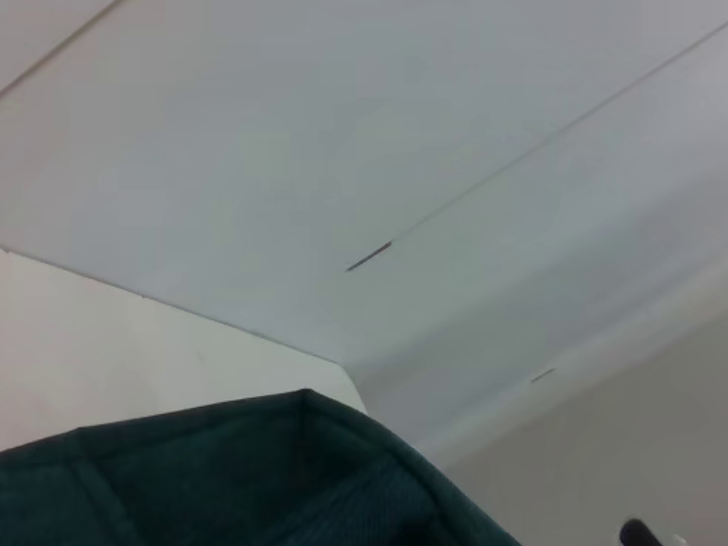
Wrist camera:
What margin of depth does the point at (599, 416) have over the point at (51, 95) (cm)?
105.5 centimetres.
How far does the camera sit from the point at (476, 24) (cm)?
51.2 centimetres.
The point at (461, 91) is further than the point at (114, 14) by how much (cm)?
16.8 centimetres.
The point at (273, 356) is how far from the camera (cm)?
80.2 centimetres.
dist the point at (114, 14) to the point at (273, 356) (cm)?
44.6 centimetres.
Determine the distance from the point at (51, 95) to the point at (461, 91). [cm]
25.2 centimetres.
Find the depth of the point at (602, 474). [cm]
146.4 centimetres.
